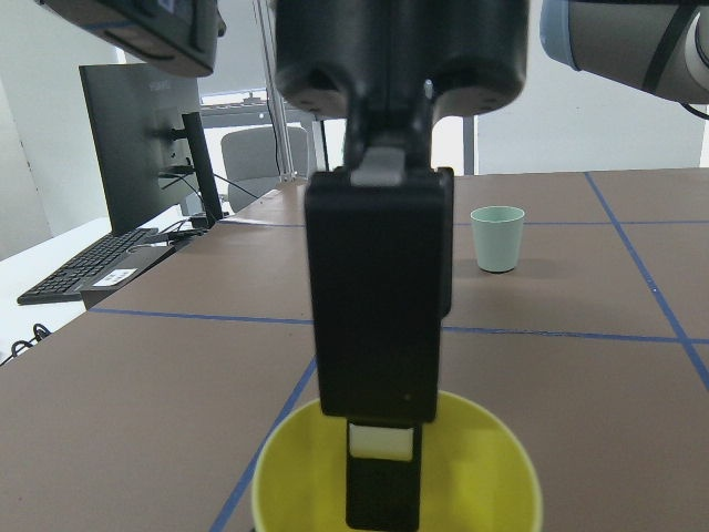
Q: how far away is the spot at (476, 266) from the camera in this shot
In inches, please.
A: 31.3 in
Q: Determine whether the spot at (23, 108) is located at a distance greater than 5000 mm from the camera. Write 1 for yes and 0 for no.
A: 0
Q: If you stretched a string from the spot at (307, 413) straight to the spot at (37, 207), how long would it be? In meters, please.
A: 2.380 m
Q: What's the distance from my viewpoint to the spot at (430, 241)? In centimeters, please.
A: 11.1 cm
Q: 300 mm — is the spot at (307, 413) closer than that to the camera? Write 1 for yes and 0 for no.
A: 1
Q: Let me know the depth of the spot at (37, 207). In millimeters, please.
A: 2142 mm
